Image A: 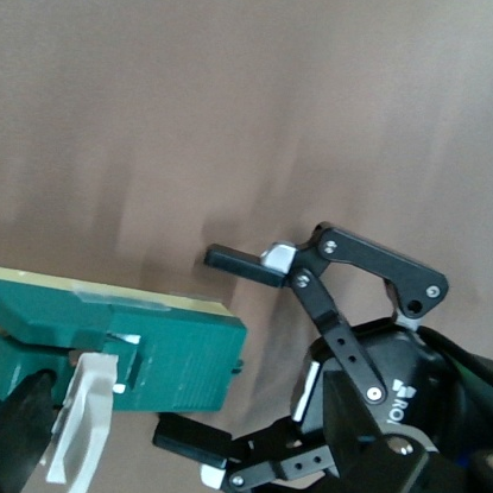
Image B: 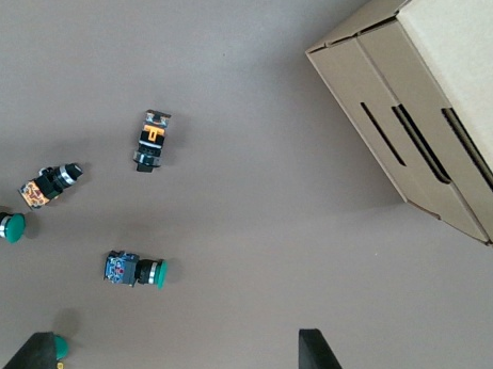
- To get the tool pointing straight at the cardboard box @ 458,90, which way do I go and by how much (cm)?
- 18.0 cm to the right and 11.1 cm up, then it's aligned.
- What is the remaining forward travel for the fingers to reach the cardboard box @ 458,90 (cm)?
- Roughly 12.1 cm ahead of the tips.
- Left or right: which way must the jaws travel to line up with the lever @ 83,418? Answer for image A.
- That's left.
